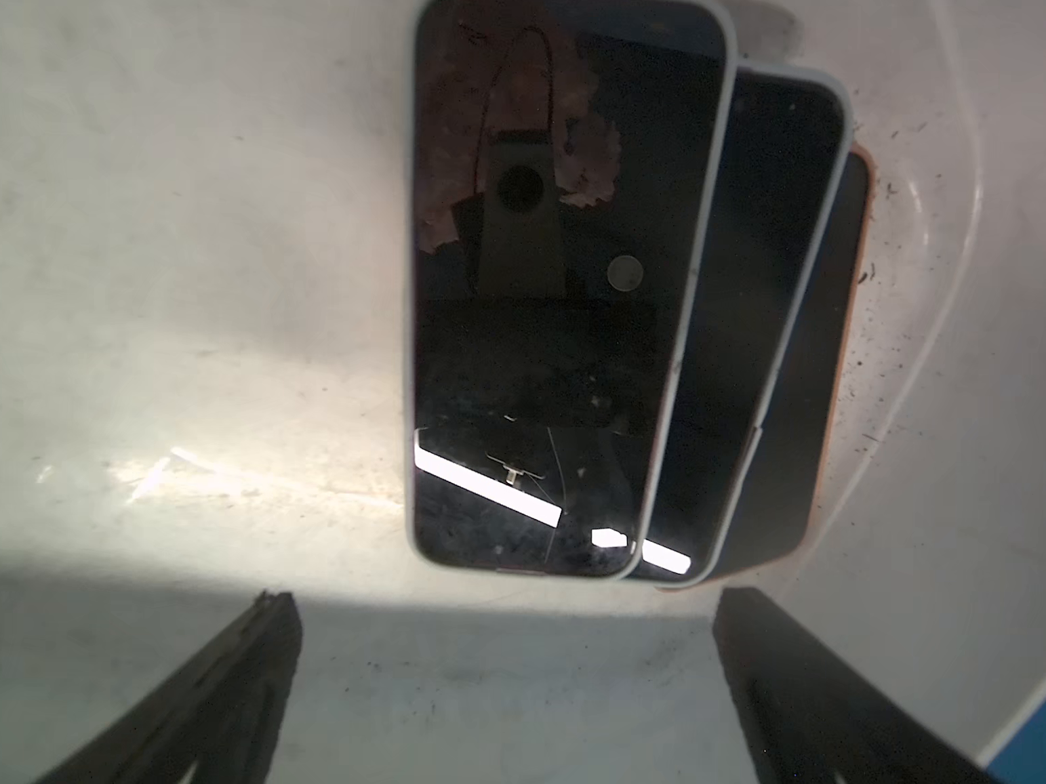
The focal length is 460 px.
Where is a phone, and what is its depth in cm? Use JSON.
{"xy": [571, 90], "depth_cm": 10.6}
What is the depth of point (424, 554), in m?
0.140
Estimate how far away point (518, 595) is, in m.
0.179
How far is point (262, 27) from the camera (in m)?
0.105
